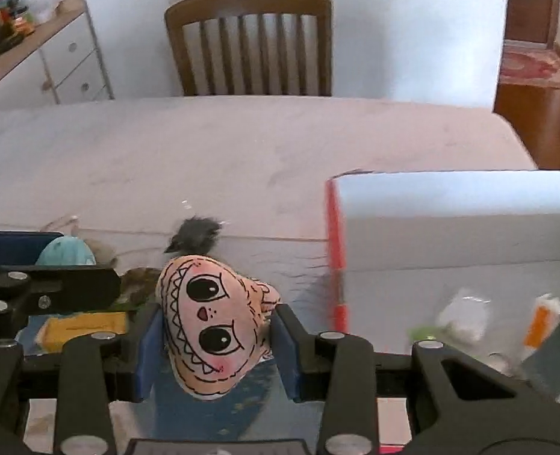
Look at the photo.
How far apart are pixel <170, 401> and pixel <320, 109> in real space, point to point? 450 millimeters
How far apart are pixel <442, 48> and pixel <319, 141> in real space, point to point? 898 millimeters
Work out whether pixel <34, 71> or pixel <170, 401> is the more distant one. pixel <34, 71>
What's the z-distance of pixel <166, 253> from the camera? 446 millimeters
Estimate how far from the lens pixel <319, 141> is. 573 millimeters
